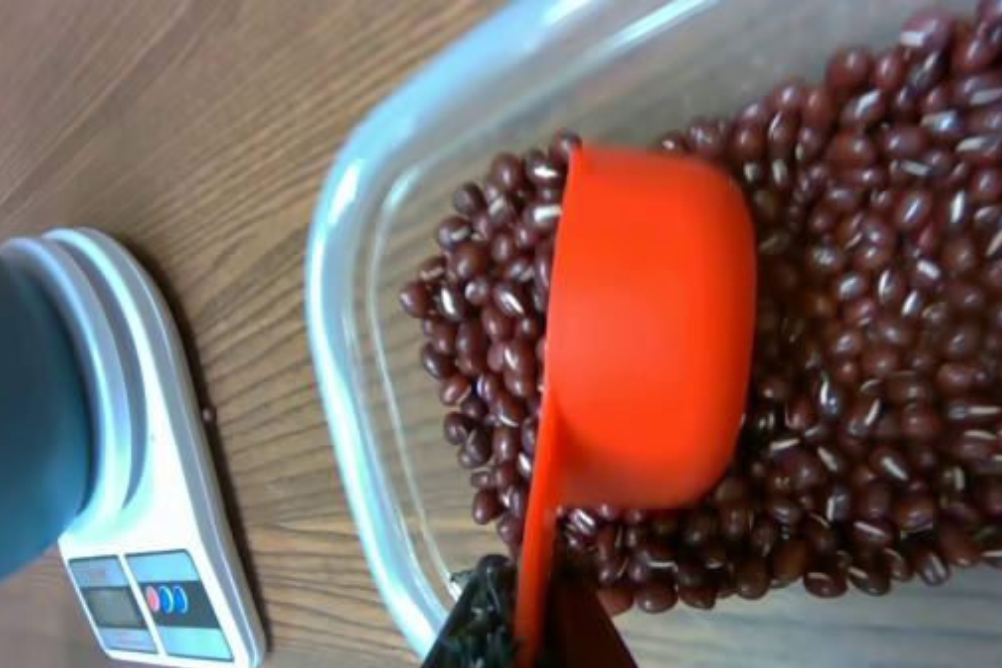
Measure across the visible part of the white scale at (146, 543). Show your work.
Physical size ≈ 21.4 cm
Edges: (60, 230), (182, 667)
Size in the image = √((182 − 60)² + (667 − 230)²) = 454 px
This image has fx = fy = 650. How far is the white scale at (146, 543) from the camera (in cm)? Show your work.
Depth = focal length × physical size / size in the image = 650 × 21.4 / 454 = 30.6 cm
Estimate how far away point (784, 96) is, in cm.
11.6
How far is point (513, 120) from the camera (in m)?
0.11
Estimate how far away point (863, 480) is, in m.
0.12
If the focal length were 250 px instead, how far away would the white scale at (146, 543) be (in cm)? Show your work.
Depth = focal length × physical size / size in the image = 250 × 21.4 / 454 = 11.8 cm
